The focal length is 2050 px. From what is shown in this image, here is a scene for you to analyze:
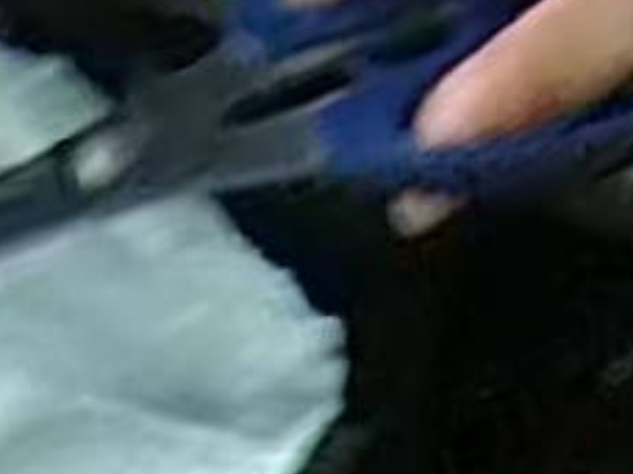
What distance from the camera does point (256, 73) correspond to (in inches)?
13.71

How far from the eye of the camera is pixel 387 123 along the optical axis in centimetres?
34.1

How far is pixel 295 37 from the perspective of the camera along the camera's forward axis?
13.87 inches

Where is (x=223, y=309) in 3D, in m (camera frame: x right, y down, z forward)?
(-0.018, 0.014, 0.400)

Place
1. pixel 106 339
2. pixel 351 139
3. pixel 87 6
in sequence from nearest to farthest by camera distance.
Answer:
1. pixel 351 139
2. pixel 106 339
3. pixel 87 6

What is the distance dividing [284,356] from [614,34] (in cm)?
9.1

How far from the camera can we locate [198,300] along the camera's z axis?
15.81 inches

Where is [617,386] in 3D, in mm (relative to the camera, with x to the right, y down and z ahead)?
(142, 70, 961)

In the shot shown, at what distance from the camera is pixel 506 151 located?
0.337 m

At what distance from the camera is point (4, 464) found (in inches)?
13.62

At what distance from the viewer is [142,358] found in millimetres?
373

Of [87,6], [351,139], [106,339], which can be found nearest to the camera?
[351,139]

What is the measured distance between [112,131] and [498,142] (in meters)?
0.063

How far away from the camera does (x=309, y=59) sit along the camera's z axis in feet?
1.149

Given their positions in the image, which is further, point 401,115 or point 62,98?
point 62,98

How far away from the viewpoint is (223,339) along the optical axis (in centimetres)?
38.8

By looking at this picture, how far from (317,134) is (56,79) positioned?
0.084 m

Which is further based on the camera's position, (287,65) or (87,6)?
(87,6)

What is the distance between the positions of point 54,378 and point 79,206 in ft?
0.143

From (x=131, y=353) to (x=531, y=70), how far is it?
0.092 m

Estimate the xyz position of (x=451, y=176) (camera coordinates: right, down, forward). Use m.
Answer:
(0.022, -0.010, 0.338)

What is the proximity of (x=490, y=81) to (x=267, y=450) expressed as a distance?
0.072 m

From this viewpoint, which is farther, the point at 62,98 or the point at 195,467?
the point at 62,98
